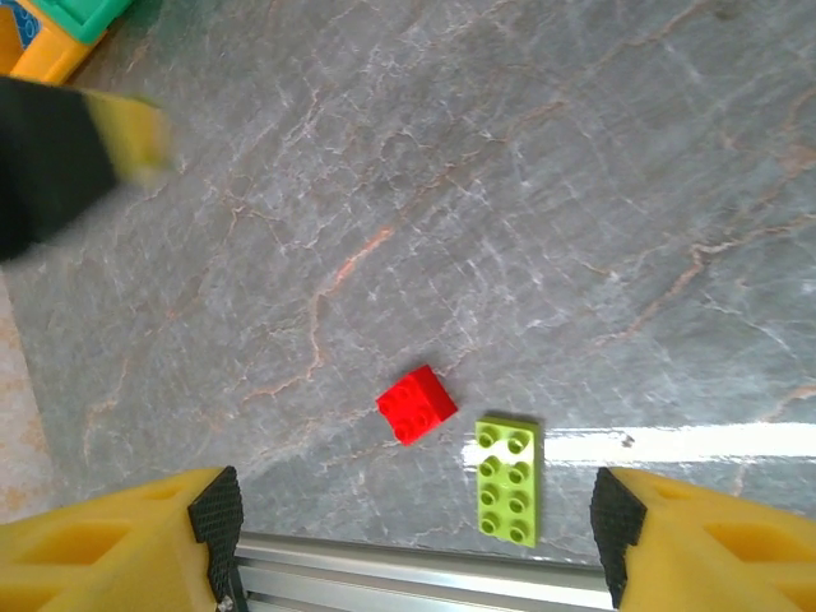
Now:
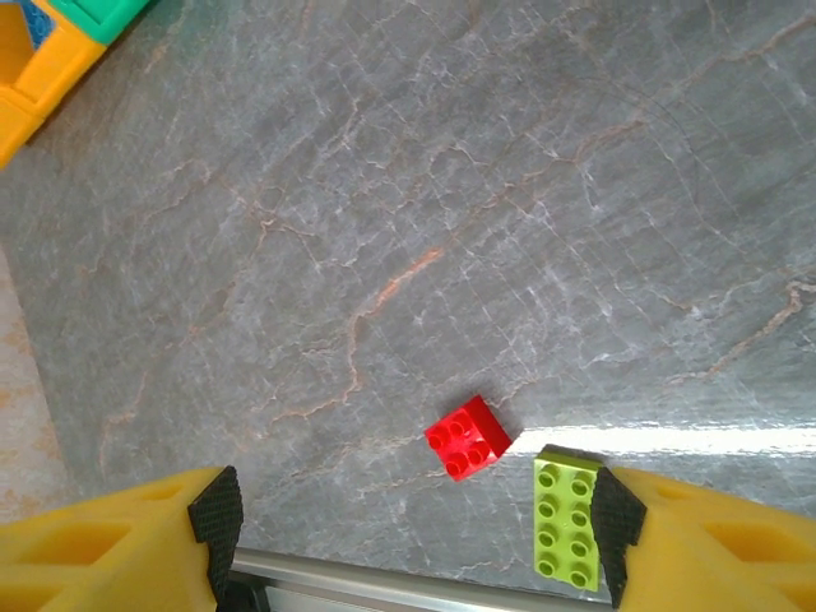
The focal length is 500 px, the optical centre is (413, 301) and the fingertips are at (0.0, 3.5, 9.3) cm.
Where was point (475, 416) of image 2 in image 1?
[422, 384]
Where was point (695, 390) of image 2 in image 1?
[616, 350]
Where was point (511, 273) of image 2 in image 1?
[454, 247]
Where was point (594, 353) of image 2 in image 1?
[528, 320]
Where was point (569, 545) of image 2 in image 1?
[507, 502]
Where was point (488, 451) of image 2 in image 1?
[433, 416]
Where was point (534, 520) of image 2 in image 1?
[478, 482]
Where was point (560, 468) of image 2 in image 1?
[498, 429]
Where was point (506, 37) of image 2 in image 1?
[445, 29]
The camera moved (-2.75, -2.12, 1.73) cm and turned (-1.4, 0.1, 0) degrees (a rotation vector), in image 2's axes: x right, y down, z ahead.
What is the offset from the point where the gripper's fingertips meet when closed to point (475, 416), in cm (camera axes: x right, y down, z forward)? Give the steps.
Same point in image 1: (422, 384)
Lens distortion: small
With the camera's turn undone = (422, 384) rotated by (1.4, -0.1, 0) degrees = (421, 371)
Shift in x = 421 − 475 = -54 px
Pixels from centre = 421 − 413 = 8 px
Depth = (focal length × move right − pixels from centre × move ahead) ÷ shift = (500 × (-2.75) − 8 × 1.73) ÷ (-54) = (-1375 − 13.84) ÷ (-54) = -1388.84 ÷ (-54) = 25.7 cm
Right of the camera = (x − centre x) × depth ÷ focal length = (475 − 413) × 25.7 ÷ 500 = 3.2 cm
Down from the camera = (y − centre y) × depth ÷ focal length = (416 − 301) × 25.7 ÷ 500 = 5.9 cm
Offset = (right, down, depth) − fingertips = (3.2, 5.9, 25.7) − (0.0, 3.5, 9.3) = (3.2, 2.4, 16.4) cm
Between the fingers? no
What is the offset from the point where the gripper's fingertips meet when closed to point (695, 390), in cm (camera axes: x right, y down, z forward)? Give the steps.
Same point in image 1: (616, 350)
Lens distortion: small
With the camera's turn undone = (616, 350) rotated by (1.4, -0.1, 0) degrees = (615, 338)
Shift in x = 615 − 695 = -80 px
Pixels from centre = 615 − 413 = 202 px
Depth = (focal length × move right − pixels from centre × move ahead) ÷ shift = (500 × (-2.75) − 202 × 1.73) ÷ (-80) = (-1375 − 349.46) ÷ (-80) = -1724.46 ÷ (-80) = 21.6 cm
Right of the camera = (x − centre x) × depth ÷ focal length = (695 − 413) × 21.6 ÷ 500 = 12.2 cm
Down from the camera = (y − centre y) × depth ÷ focal length = (390 − 301) × 21.6 ÷ 500 = 3.8 cm
Offset = (right, down, depth) − fingertips = (12.2, 3.8, 21.6) − (0.0, 3.5, 9.3) = (12.2, 0.3, 12.3) cm
Between the fingers? no
